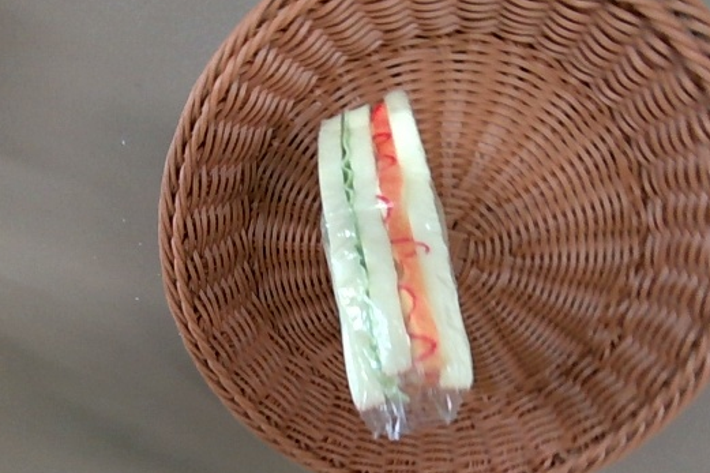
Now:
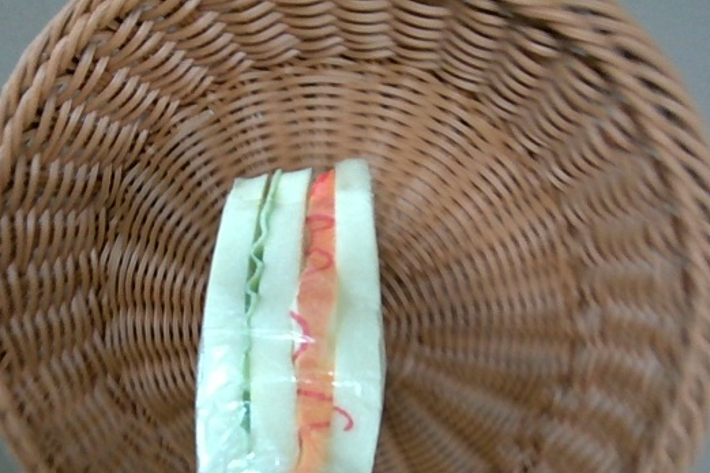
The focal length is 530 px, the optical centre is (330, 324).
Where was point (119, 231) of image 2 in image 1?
[260, 210]
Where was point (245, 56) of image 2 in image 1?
[343, 53]
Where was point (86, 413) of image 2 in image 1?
[258, 355]
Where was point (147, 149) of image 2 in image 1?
[273, 142]
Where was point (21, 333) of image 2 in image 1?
[207, 300]
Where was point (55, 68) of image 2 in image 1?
[215, 100]
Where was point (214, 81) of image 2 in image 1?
[318, 78]
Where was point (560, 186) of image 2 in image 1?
[613, 105]
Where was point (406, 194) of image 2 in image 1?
[485, 138]
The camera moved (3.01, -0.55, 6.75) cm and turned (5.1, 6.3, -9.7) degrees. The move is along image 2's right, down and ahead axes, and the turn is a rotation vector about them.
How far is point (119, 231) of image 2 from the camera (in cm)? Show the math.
Match in image 1: (260, 210)
Lens distortion: small
Without the rotation = (260, 210) rotated by (-5.1, -6.3, 9.7) degrees = (218, 242)
Parallax in x = 218 - 119 = 99 px
Pixels from centre = 218 - 330 = -112 px
Depth = (focal length * move right - pixels from centre * move ahead) / parallax = (530 * 3.01 - (-112) * 6.75) / 99 = (1595.3 - (-756)) / 99 = 2351.3 / 99 = 23.8 cm
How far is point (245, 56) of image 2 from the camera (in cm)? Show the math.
Match in image 1: (343, 53)
Lens distortion: small
Without the rotation = (343, 53) rotated by (-5.1, -6.3, 9.7) degrees = (325, 111)
Parallax in x = 325 - 245 = 80 px
Pixels from centre = 325 - 330 = -5 px
Depth = (focal length * move right - pixels from centre * move ahead) / parallax = (530 * 3.01 - (-5) * 6.75) / 80 = (1595.3 - (-33.75)) / 80 = 1629.05 / 80 = 20.4 cm
